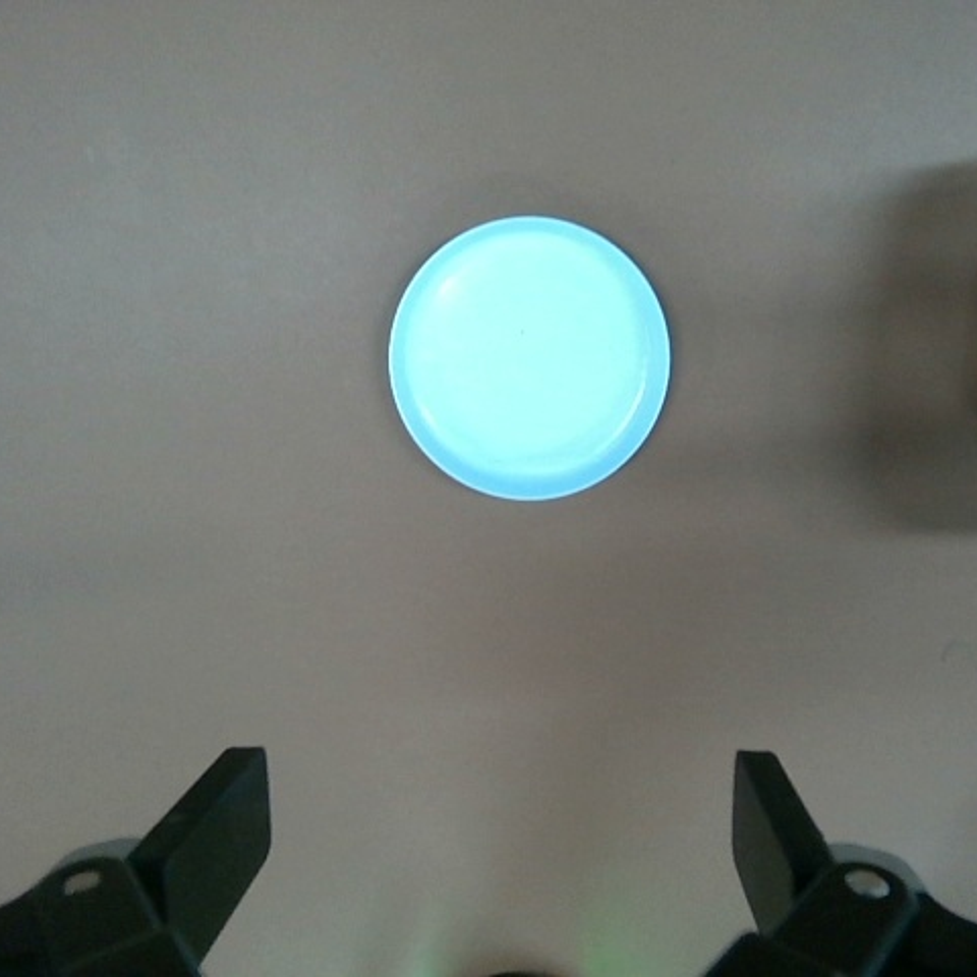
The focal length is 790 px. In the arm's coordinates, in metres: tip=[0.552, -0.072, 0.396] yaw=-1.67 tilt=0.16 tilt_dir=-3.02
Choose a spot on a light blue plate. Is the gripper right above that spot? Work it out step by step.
Light blue plate: pixel (528, 340)
Going straight down, the gripper lands at: (513, 449)
Offset right in the picture ≈ 0.013 m
Offset up in the picture ≈ 0.074 m
Picture right, in the arm's axes = (cos(yaw), sin(yaw)) = (cos(-1.67), sin(-1.67)) = (-0.099, -0.995)
Picture up, in the arm's axes = (-sin(yaw), cos(yaw)) = (0.995, -0.099)
Move = offset right · picture right + offset up · picture up = 0.013 · (-0.099, -0.995) + 0.074 · (0.995, -0.099) = (0.072, -0.020) m
Target = tip + move = (0.552, -0.072) + (0.072, -0.020) = (0.624, -0.092) m
Distance to move = √(0.072² + (-0.020)²) = 0.075 m
Lined up (within 0.02 m)? 0.075 ≥ 0.02, so no
